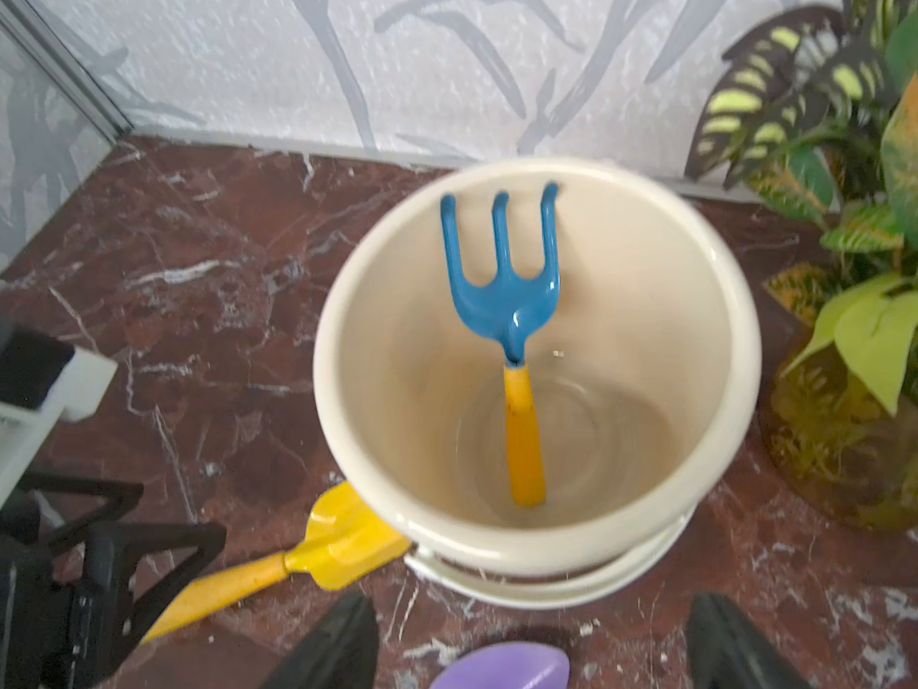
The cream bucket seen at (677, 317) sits 29.4 centimeters from the camera.
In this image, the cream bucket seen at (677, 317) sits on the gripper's right.
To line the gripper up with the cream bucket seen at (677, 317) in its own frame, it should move 8.7 centimeters right and 3.5 centimeters down.
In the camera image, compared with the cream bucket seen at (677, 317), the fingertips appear lower.
